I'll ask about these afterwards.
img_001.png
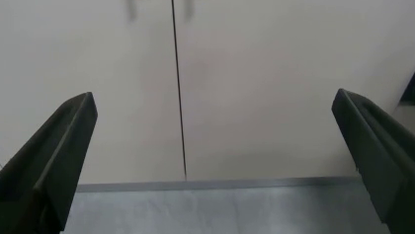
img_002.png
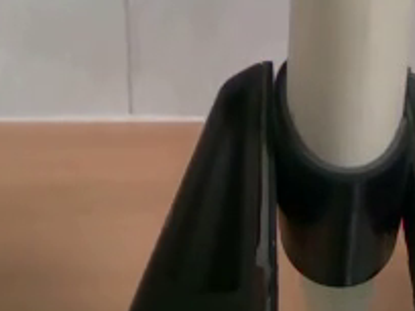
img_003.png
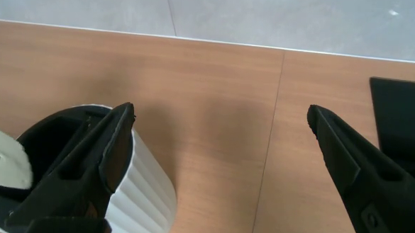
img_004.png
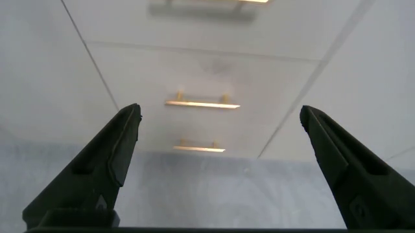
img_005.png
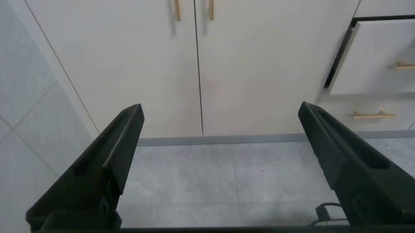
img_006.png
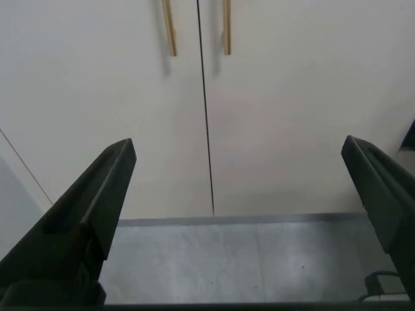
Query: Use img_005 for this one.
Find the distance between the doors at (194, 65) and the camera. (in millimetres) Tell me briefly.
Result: Around 651 mm.
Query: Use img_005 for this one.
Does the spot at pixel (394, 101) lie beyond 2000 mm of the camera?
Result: No
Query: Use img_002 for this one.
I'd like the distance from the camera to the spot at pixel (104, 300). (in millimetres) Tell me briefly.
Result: 562 mm from the camera.
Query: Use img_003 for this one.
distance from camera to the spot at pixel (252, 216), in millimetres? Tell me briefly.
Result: 390 mm or so.
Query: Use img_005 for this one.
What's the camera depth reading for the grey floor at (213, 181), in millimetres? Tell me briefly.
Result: 872 mm from the camera.
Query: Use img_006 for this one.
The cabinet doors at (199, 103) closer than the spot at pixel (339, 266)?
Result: Yes
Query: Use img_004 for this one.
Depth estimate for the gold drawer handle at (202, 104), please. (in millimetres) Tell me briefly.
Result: Around 515 mm.
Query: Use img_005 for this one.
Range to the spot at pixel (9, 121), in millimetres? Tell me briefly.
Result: Approximately 485 mm.
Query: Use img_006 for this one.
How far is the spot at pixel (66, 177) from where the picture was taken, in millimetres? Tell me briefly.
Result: The spot at pixel (66, 177) sits about 655 mm away.
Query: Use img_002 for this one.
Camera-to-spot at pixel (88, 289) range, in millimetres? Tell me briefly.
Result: The camera is 570 mm from the spot at pixel (88, 289).
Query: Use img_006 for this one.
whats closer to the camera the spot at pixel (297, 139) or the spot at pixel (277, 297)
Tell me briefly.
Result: The spot at pixel (297, 139).
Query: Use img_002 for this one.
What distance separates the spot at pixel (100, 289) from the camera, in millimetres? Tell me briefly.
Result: Roughly 571 mm.
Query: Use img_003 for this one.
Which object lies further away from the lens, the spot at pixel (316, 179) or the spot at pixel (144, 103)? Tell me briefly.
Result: Probably the spot at pixel (144, 103).
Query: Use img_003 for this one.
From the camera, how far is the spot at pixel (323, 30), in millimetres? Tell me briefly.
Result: Roughly 580 mm.
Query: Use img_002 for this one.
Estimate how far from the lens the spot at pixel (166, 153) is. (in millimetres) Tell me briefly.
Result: That's 709 mm.
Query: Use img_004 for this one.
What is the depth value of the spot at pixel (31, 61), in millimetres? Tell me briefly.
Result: 434 mm.
